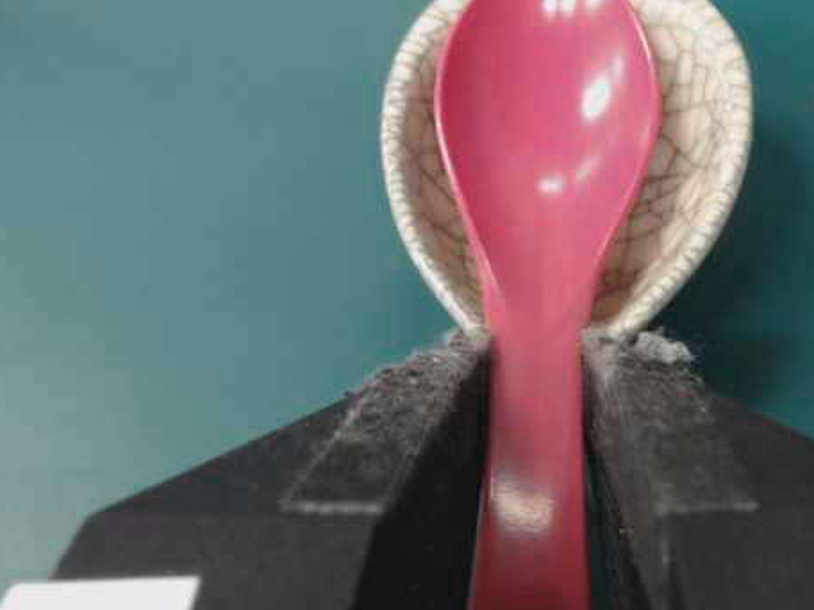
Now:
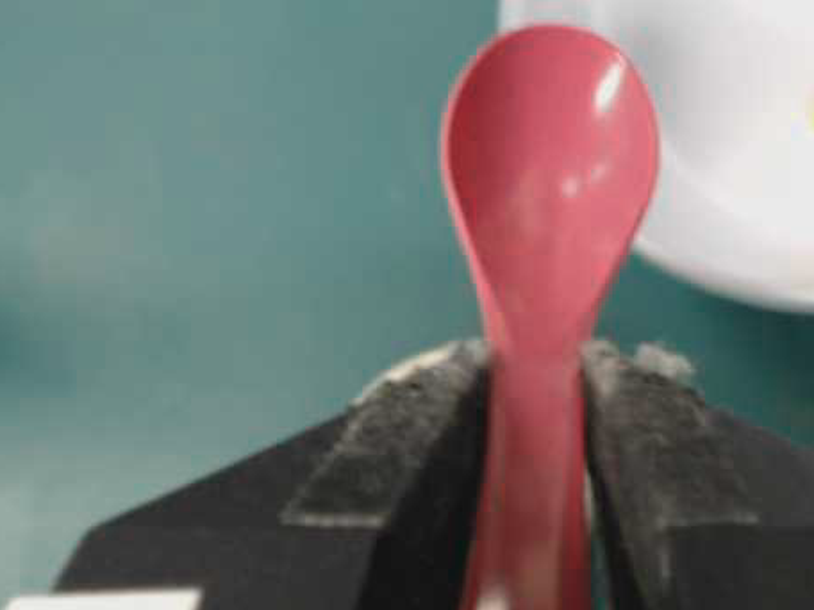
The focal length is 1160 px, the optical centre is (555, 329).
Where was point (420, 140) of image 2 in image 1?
out of view
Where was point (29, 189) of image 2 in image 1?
out of view
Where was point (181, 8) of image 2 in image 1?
out of view
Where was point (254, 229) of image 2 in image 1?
out of view
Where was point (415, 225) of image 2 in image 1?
out of view
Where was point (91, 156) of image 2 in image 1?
out of view
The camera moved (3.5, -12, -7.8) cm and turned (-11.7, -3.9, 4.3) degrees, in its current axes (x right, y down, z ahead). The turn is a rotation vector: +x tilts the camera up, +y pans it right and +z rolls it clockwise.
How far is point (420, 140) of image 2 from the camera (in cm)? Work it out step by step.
In image 1: out of view, so can't triangulate
Estimated depth ≈ 33.4 cm
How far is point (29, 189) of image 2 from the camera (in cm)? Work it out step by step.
In image 1: out of view, so can't triangulate
Estimated depth ≈ 34.1 cm
